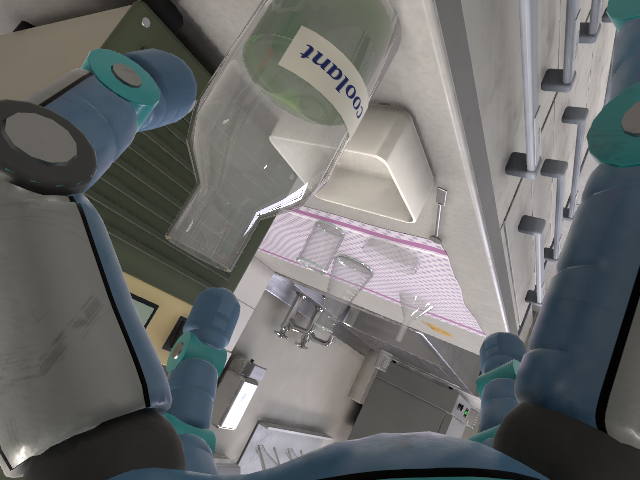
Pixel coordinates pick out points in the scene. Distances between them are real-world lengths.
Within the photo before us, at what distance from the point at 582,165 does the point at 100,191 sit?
4.145 feet

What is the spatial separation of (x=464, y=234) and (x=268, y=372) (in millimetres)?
1463

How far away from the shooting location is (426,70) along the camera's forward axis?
11.48 inches

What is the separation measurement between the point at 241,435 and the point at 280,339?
0.407m

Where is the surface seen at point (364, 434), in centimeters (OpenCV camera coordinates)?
(24.4, 106.6, 242.9)

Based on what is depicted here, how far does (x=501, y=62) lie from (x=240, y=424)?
5.447ft

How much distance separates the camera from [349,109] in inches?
9.47

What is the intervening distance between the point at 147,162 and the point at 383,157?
190mm

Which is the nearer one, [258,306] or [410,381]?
[258,306]

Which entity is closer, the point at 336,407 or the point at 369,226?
the point at 369,226

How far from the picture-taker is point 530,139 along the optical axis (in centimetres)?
49.3

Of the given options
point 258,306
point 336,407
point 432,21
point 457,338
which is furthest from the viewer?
point 336,407

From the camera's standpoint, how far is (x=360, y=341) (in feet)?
7.938

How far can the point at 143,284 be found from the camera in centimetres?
38.0

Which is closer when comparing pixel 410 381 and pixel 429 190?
pixel 429 190

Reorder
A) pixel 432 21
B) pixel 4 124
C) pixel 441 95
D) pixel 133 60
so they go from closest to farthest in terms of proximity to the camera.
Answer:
pixel 4 124, pixel 133 60, pixel 432 21, pixel 441 95

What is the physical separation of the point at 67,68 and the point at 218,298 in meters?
0.299

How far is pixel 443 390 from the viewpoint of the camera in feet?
7.748

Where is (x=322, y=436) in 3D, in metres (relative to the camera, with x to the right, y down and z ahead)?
(0.013, 0.997, 2.248)

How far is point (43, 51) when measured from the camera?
1.328 ft

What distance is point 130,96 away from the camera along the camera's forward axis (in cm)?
7.9

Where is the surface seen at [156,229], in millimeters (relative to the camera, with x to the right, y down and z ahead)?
(-139, -9, 376)

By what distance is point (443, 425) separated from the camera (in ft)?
7.518
